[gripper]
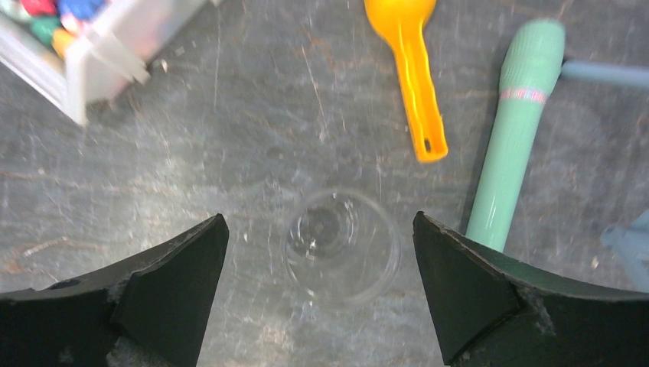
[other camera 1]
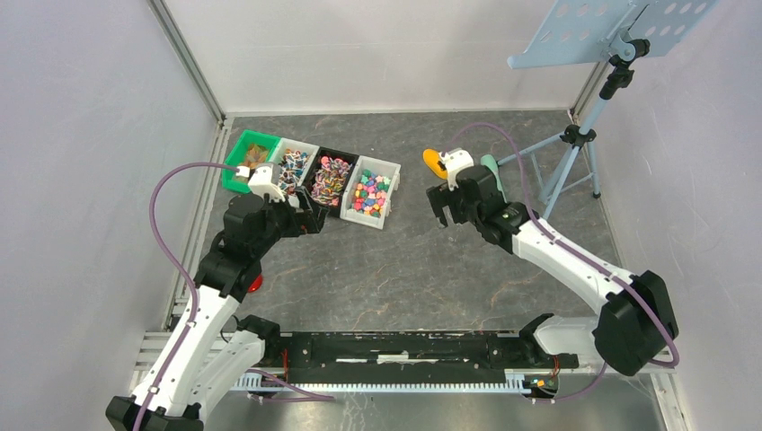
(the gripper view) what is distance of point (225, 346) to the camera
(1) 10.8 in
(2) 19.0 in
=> 1
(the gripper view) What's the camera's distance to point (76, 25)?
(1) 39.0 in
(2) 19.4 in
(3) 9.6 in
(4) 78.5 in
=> 3
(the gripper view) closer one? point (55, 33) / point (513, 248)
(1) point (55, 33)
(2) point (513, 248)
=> 1
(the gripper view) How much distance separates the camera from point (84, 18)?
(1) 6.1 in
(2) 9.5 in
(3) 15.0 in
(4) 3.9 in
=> 2
